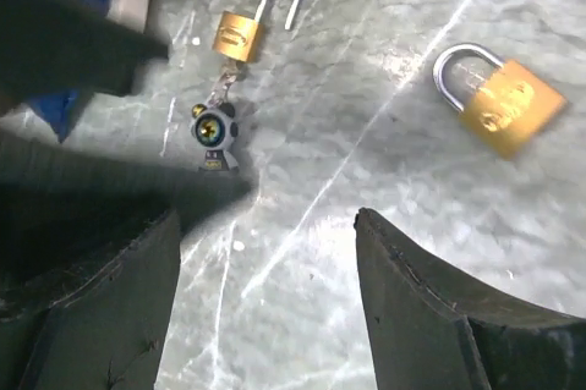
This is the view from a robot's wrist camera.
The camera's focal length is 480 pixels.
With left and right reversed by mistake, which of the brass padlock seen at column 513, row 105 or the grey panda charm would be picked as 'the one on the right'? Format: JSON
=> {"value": "the grey panda charm"}
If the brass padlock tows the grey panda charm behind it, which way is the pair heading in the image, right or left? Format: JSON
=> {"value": "right"}
